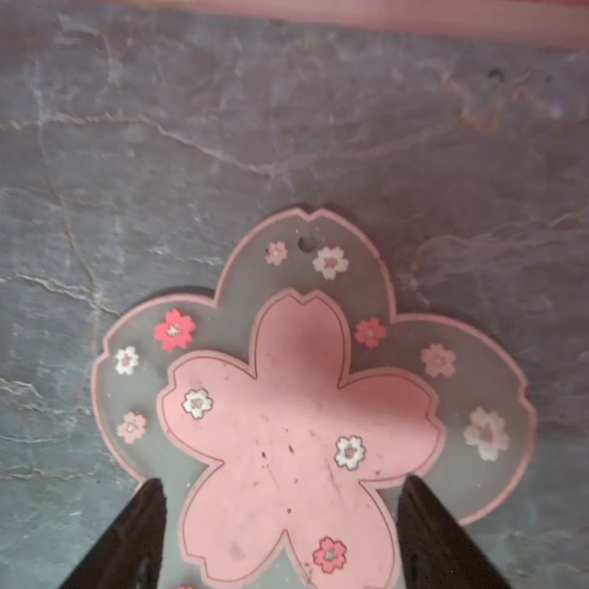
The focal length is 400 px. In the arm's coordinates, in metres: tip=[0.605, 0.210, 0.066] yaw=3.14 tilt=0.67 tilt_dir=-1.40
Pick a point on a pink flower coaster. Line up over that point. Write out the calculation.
Pink flower coaster: pixel (298, 436)
Where the gripper would land: (295, 463)
Error right in the picture ≈ 0.001 m
Error up in the picture ≈ 0.008 m
Picture right, in the arm's axes = (cos(yaw), sin(yaw)) = (cos(3.14), sin(3.14)) = (-1.000, 0.002)
Picture up, in the arm's axes = (-sin(yaw), cos(yaw)) = (-0.002, -1.000)
Move = error right · picture right + error up · picture up = 0.001 · (-1.000, 0.002) + 0.008 · (-0.002, -1.000) = (-0.001, -0.008) m
Goal = tip + move = (0.605, 0.210) + (-0.001, -0.008) = (0.604, 0.202) m
Length of the move = √((-0.001)² + (-0.008)²) = 0.008 m
Lined up to begin with (within 0.02 m)? 0.008 < 0.02, so yes
